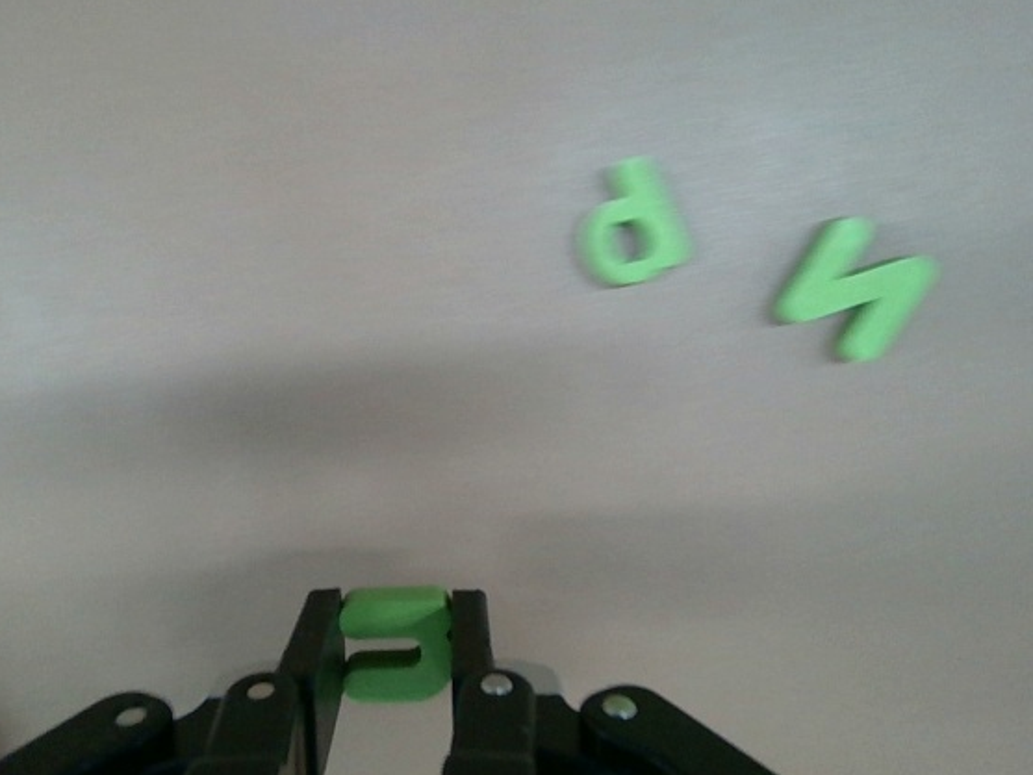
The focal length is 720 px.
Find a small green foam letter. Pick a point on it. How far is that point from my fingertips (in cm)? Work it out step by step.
Where the fingertips would meet: at (396, 627), depth: about 16.4 cm
Small green foam letter: at (644, 210), depth: about 19.5 cm
Ahead = object depth - fingertip depth = 19.5 - 16.4 = 3.1 cm
Right of the fingertips: about 6.5 cm
Down from the fingertips: about -10.2 cm
Distance = sqrt(ahead^2 + right^2 + down^2) = sqrt(3.1^2 + 6.5^2 + (-10.2)^2) = 12.5 cm
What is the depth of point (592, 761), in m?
0.105
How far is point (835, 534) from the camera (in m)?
0.204
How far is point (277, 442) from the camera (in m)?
0.215
